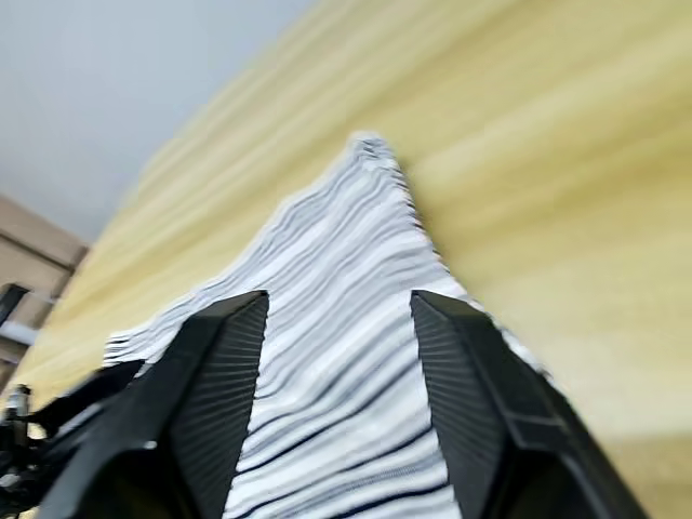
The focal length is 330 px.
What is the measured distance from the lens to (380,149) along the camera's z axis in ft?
0.797

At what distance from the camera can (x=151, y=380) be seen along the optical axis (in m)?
0.059

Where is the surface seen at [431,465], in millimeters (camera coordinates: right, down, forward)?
(32, 70, 122)

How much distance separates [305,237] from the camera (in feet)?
0.835

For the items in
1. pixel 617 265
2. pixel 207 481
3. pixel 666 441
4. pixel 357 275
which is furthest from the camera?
pixel 357 275

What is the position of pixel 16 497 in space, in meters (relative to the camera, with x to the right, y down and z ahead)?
(-0.198, 0.132, 0.189)

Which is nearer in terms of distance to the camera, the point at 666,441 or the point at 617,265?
the point at 666,441

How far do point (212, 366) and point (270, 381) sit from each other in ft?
0.467

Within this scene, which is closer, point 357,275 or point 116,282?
point 357,275

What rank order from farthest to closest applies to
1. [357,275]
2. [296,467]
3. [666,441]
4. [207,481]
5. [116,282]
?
[116,282]
[357,275]
[296,467]
[666,441]
[207,481]

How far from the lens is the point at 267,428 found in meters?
0.181

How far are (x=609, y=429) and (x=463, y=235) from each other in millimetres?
101

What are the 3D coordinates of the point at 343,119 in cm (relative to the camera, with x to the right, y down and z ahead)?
(-0.3, -15.7, 32.6)

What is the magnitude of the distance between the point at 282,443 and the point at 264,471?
0.052 ft

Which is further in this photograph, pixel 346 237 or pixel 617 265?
pixel 346 237

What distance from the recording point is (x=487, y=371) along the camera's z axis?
6.1 cm

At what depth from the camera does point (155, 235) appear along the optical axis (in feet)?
1.746

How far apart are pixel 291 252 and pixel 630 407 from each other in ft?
0.699

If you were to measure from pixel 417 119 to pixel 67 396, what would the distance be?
12.49 inches

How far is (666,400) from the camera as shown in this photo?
94 millimetres

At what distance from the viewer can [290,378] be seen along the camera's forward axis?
0.190 m

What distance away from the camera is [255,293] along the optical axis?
101 millimetres

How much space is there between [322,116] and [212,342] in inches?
13.86
